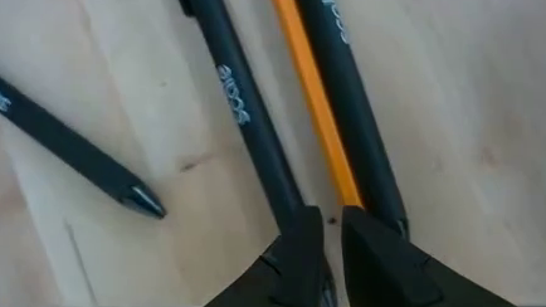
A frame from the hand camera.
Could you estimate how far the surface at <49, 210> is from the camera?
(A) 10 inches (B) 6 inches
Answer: B
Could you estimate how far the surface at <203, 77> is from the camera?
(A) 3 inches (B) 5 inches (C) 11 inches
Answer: B
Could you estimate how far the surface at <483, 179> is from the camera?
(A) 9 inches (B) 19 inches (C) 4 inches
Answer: C
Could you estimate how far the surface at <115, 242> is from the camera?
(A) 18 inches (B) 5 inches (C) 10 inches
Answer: B
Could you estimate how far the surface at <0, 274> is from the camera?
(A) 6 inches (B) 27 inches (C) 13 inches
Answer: A
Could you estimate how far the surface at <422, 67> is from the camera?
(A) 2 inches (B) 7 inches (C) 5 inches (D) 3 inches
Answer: C
